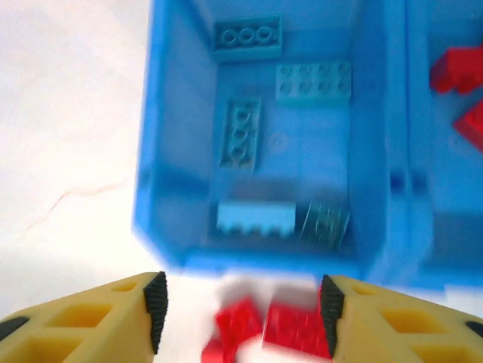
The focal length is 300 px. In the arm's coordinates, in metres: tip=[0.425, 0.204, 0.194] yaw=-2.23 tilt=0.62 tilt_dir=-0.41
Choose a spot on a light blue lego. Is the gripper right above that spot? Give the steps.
Light blue lego: at (245, 39)
Where the gripper would land: (274, 249)
Error right in the image: about -0.026 m
Error up in the image: about 0.186 m
Image right, in the arm's axes = (cos(yaw), sin(yaw)) = (cos(-2.23), sin(-2.23)) = (-0.612, -0.790)
Image up, in the arm's axes = (-sin(yaw), cos(yaw)) = (0.790, -0.612)
Move = error right * image right + error up * image up = -0.026 * (-0.612, -0.790) + 0.186 * (0.790, -0.612) = (0.163, -0.093) m
New position = tip + move = (0.425, 0.204) + (0.163, -0.093) = (0.588, 0.111) m
Length of the move = sqrt(0.163^2 + (-0.093)^2) = 0.188 m
Lined up (within 0.02 m)? 0.188 >= 0.02, so no
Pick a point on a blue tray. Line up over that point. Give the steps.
Blue tray: at (337, 156)
Where the gripper would land: (274, 249)
Error right in the image: about 0.054 m
Error up in the image: about 0.077 m
Image right, in the arm's axes = (cos(yaw), sin(yaw)) = (cos(-2.23), sin(-2.23)) = (-0.612, -0.790)
Image up, in the arm's axes = (-sin(yaw), cos(yaw)) = (0.790, -0.612)
Move = error right * image right + error up * image up = 0.054 * (-0.612, -0.790) + 0.077 * (0.790, -0.612) = (0.028, -0.090) m
New position = tip + move = (0.425, 0.204) + (0.028, -0.090) = (0.453, 0.114) m
Length of the move = sqrt(0.028^2 + (-0.090)^2) = 0.094 m
Lined up before the move (within 0.02 m)? 0.094 >= 0.02, so no
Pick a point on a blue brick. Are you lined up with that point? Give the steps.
Blue brick: at (242, 116)
Where the gripper would land: (274, 249)
Error right in the image: about -0.031 m
Error up in the image: about 0.119 m
Image right, in the arm's axes = (cos(yaw), sin(yaw)) = (cos(-2.23), sin(-2.23)) = (-0.612, -0.790)
Image up, in the arm's axes = (-sin(yaw), cos(yaw)) = (0.790, -0.612)
Move = error right * image right + error up * image up = -0.031 * (-0.612, -0.790) + 0.119 * (0.790, -0.612) = (0.113, -0.048) m
New position = tip + move = (0.425, 0.204) + (0.113, -0.048) = (0.538, 0.156) m
Length of the move = sqrt(0.113^2 + (-0.048)^2) = 0.123 m
Lined up (within 0.02 m)? 0.123 >= 0.02, so no
